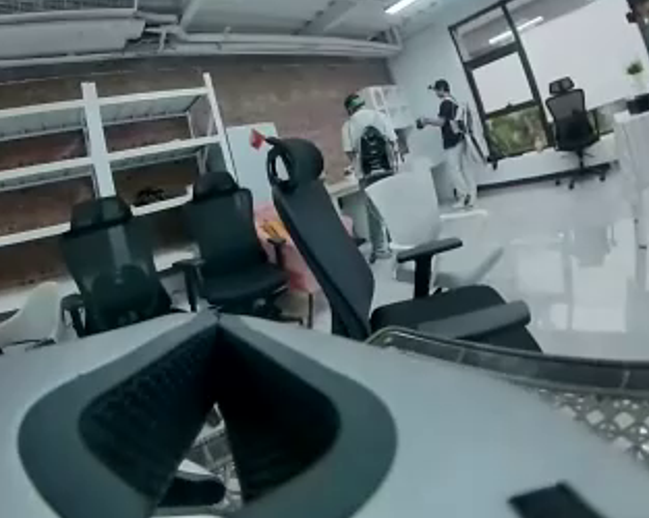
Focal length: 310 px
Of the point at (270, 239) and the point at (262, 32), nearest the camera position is the point at (270, 239).
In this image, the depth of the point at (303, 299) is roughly 2.13 metres.
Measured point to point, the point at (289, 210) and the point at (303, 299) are 1.49 metres apart.
